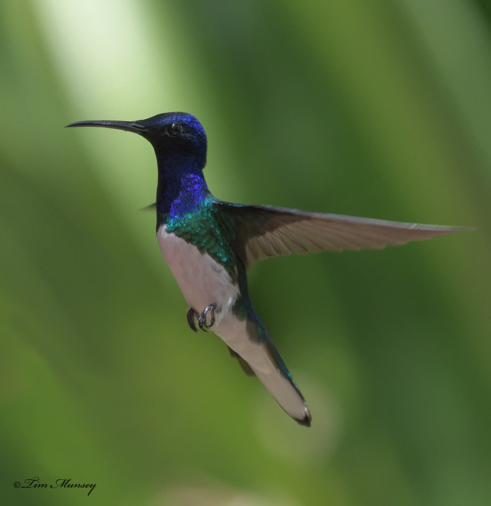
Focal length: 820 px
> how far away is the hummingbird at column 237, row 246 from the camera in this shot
232 mm from the camera.
